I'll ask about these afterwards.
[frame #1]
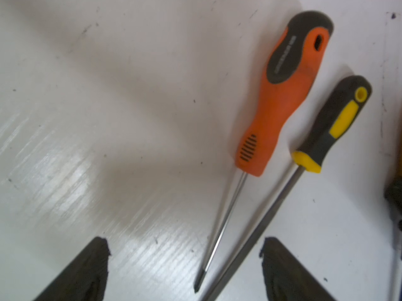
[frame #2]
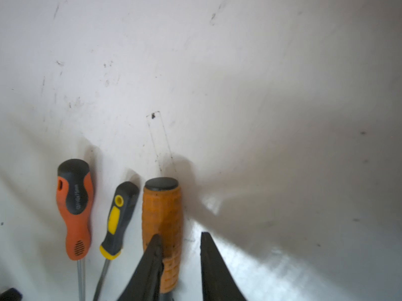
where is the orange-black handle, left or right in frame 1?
Right.

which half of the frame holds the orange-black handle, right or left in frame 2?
Left.

